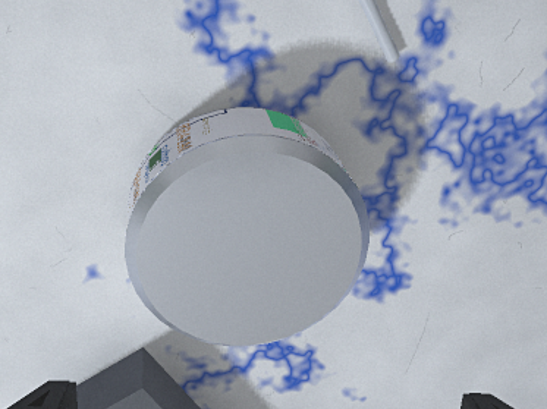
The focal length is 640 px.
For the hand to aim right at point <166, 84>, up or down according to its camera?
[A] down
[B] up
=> B
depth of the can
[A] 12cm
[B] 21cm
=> B
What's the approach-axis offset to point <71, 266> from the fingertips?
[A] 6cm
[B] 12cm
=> B
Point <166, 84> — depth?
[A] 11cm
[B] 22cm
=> B
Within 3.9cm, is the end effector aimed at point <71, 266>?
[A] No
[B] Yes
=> A
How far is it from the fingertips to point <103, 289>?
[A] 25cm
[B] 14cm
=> B
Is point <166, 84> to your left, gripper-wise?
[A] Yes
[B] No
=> A
